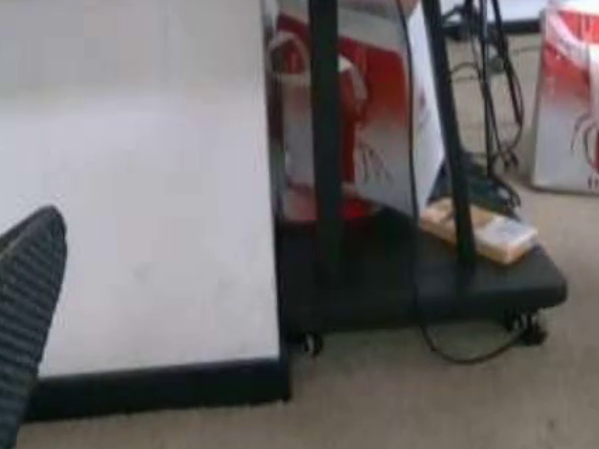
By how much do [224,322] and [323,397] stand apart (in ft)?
0.50

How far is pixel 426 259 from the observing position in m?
1.05

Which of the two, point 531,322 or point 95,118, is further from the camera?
point 531,322

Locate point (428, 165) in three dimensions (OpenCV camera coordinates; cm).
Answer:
(20.1, -6.7, 104.7)

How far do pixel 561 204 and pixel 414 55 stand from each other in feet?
1.92

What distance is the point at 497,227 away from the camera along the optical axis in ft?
3.50

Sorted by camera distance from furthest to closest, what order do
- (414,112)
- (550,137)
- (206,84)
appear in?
1. (550,137)
2. (414,112)
3. (206,84)

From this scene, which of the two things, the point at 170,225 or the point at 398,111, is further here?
the point at 398,111

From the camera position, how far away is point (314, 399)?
91.9 centimetres

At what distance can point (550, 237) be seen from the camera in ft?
4.17

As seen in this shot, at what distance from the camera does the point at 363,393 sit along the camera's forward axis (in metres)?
0.93

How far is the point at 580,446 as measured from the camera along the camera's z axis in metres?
0.82

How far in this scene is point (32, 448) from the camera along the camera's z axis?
2.828 feet

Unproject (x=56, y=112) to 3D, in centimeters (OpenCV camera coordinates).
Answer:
(-28.7, -9.9, 80.2)

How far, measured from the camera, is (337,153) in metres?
0.96

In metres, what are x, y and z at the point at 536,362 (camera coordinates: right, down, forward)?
(0.330, 0.143, 0.962)

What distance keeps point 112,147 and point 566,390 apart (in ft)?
2.06

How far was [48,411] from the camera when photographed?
904 millimetres

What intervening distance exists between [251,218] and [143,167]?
141mm

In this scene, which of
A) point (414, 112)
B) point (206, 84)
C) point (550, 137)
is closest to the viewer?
point (206, 84)

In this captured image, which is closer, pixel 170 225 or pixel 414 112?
pixel 170 225

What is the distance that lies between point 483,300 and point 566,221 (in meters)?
0.45

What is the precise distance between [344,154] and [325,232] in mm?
150
